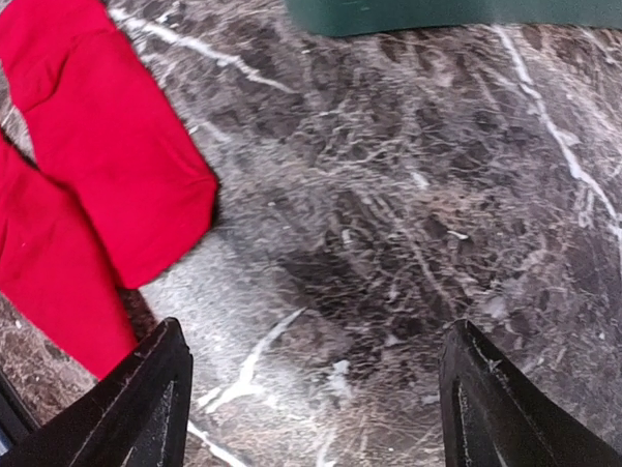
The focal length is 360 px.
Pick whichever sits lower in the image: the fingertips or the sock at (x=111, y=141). The fingertips
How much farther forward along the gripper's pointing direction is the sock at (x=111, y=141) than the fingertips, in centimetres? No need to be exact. Approximately 9 centimetres
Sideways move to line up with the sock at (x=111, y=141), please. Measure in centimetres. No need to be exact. 10 centimetres left
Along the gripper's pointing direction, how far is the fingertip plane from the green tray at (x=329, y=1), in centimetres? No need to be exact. Approximately 10 centimetres
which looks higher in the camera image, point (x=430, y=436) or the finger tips The finger tips
